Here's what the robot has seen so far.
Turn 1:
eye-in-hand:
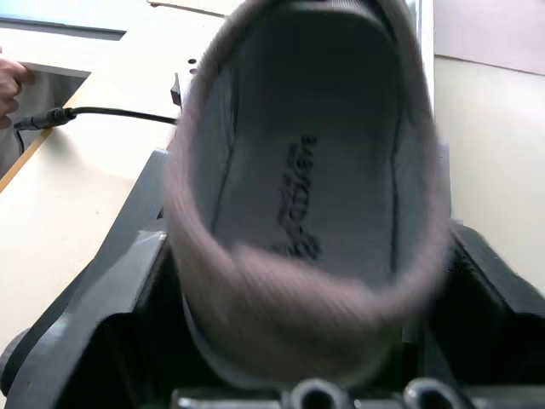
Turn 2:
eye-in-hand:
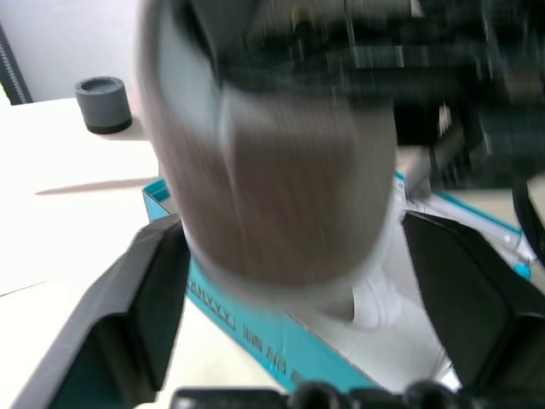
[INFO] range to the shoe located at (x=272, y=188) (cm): 7.7
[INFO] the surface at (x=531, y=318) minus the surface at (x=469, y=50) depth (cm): -2.5
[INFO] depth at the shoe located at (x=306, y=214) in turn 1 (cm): 8.6
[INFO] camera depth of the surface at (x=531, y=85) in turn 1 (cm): 25.1
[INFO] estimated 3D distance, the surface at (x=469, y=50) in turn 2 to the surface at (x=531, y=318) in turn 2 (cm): 6.4
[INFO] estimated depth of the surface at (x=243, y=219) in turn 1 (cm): 8.3
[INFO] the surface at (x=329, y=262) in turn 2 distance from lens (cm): 8.3
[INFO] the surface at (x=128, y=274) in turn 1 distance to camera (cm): 6.3
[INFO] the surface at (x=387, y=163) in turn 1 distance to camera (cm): 8.9
